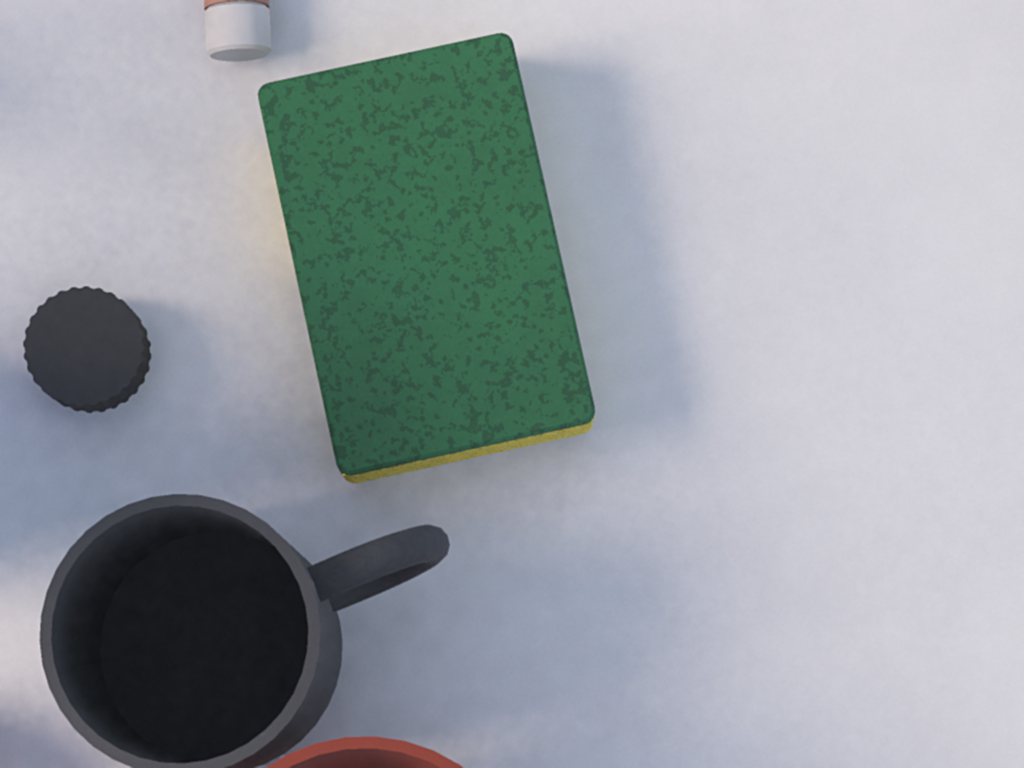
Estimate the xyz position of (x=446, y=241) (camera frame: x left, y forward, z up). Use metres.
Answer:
(0.018, 0.894, 0.039)

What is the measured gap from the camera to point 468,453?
0.902m

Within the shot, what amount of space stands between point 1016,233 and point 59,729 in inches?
12.10

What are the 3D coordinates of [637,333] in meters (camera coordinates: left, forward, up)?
(-0.036, 0.924, 0.014)

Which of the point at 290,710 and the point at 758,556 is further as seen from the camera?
the point at 758,556

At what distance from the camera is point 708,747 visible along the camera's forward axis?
0.910m

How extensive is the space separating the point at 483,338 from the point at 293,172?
0.231 feet

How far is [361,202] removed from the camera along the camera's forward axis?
35.26 inches

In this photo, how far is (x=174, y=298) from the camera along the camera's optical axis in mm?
926

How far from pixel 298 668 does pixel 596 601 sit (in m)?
0.086

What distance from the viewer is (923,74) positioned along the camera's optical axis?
36.72 inches

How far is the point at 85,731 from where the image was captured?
32.01 inches

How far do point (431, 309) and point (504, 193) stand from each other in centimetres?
3.8

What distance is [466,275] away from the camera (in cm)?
89.3

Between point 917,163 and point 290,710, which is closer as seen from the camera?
point 290,710

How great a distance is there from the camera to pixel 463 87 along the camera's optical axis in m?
0.899
